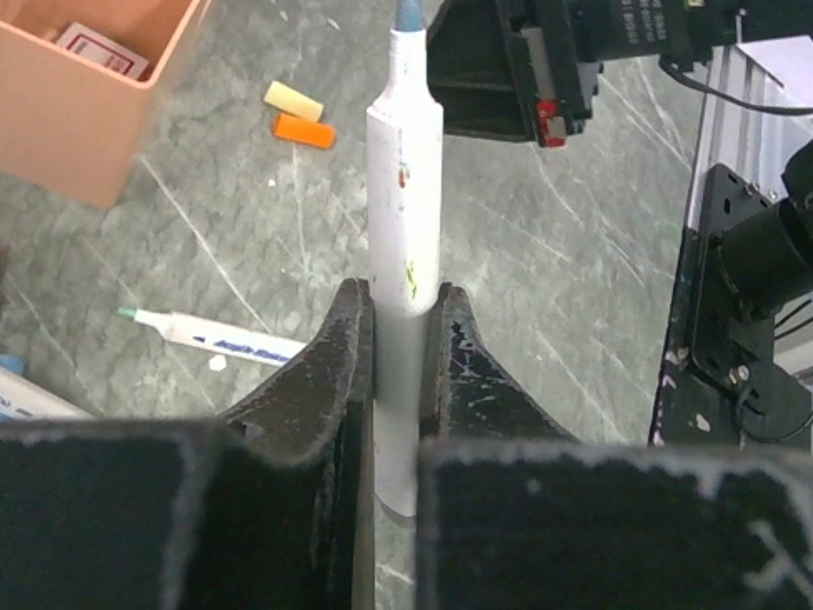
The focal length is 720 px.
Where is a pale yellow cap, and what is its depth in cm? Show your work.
Pixel: (287, 100)
Edge pixels: (267, 90), (321, 116)
Size in the image = √((321 − 267)² + (116 − 90)²) = 60 px
Real size ≈ 3.1 cm
Distance from the camera = focal length × real size ÷ size in the image = 720 × 3.1 ÷ 60 = 37.2 cm
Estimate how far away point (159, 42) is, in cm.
33.8
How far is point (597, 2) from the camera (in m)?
0.248
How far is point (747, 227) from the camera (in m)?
0.485
